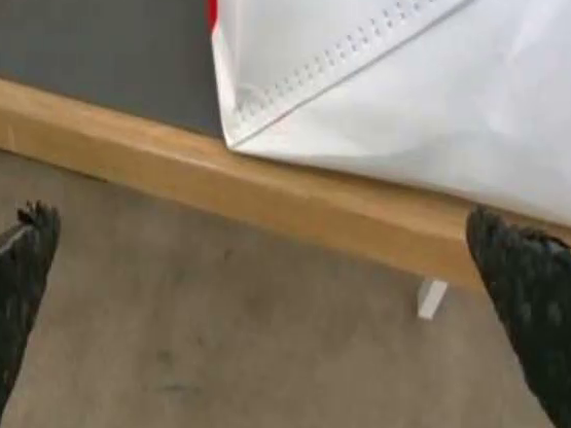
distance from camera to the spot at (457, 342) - 127 cm
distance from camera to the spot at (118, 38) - 28 cm
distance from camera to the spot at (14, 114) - 24 cm
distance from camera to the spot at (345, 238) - 24 cm
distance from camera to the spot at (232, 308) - 120 cm
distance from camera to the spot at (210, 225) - 129 cm
